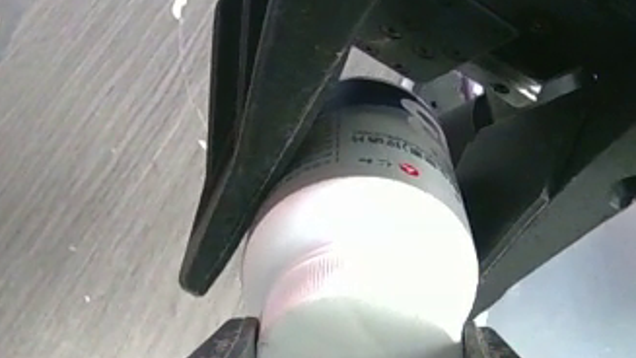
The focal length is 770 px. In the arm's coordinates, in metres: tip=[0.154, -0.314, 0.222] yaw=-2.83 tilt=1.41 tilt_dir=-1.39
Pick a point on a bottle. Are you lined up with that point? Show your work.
Bottle: pixel (360, 269)
Spot straight below the gripper: (352, 338)
Offset right in the image: about -0.012 m
Offset up in the image: about 0.005 m
Image right, in the arm's axes = (cos(yaw), sin(yaw)) = (cos(-2.83), sin(-2.83)) = (-0.952, -0.307)
Image up, in the arm's axes = (-sin(yaw), cos(yaw)) = (0.307, -0.952)
Move = offset right * image right + offset up * image up = -0.012 * (-0.952, -0.307) + 0.005 * (0.307, -0.952) = (0.013, -0.001) m
Target = tip + move = (0.154, -0.314) + (0.013, -0.001) = (0.167, -0.315) m
Length of the move = sqrt(0.013^2 + (-0.001)^2) = 0.013 m
Lined up (within 0.02 m)? 0.013 < 0.02, so yes
